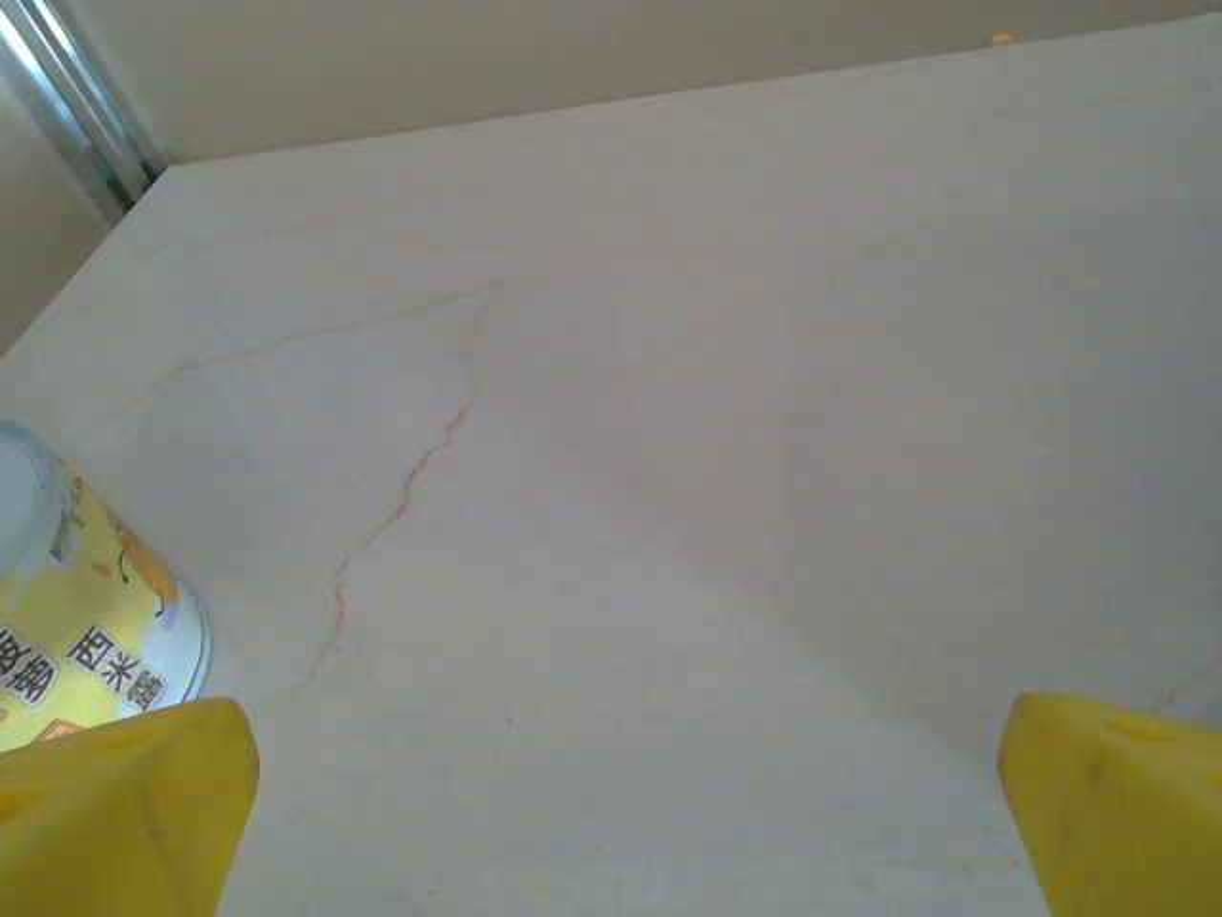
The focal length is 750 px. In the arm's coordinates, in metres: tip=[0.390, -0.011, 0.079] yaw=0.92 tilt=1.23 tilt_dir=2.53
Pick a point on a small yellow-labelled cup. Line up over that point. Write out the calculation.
Small yellow-labelled cup: at (88, 642)
Spot straight below the gripper: (669, 888)
Gap right in the picture ~ -0.117 m
Gap up in the picture ~ 0.042 m
Picture right, in the arm's axes = (cos(yaw), sin(yaw)) = (cos(0.92), sin(0.92)) = (0.606, 0.796)
Picture up, in the arm's axes = (-sin(yaw), cos(yaw)) = (-0.796, 0.606)
Move = gap right * picture right + gap up * picture up = -0.117 * (0.606, 0.796) + 0.042 * (-0.796, 0.606) = (-0.104, -0.068) m
Goal = tip + move = (0.390, -0.011) + (-0.104, -0.068) = (0.286, -0.079) m
Length of the move = sqrt((-0.104)**2 + (-0.068)**2) = 0.124 m
Lined up before moving (within 0.02 m)? 0.124 >= 0.02, so no
